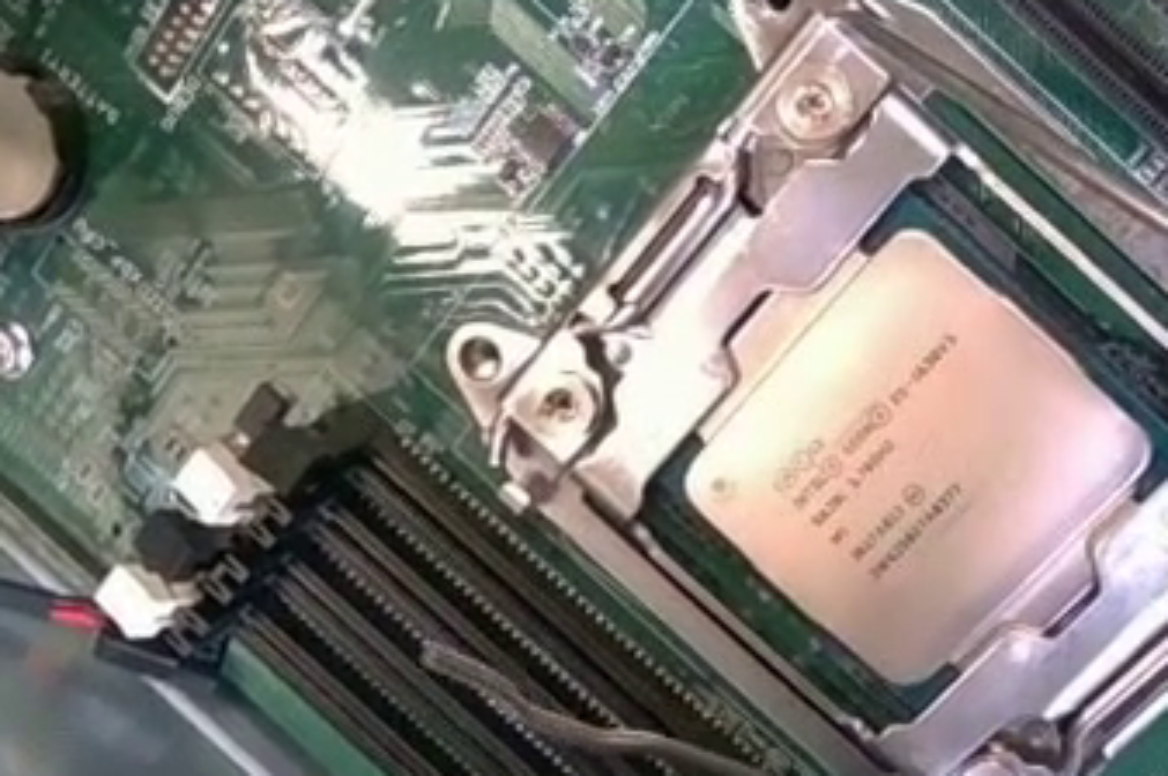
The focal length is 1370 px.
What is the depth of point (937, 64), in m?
0.14
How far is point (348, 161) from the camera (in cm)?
17.1
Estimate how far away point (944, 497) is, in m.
0.16
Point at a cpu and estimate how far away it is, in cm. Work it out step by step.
Position in the image: (913, 459)
Opposite edges: (801, 613), (1046, 331)
Apparent span = √((1046 − 801)² + (613 − 331)²) = 374 px
Real span ≈ 4.4 cm
Distance from the camera = focal length × real span / apparent span = 1370 × 4.4 / 374 = 16.1 cm
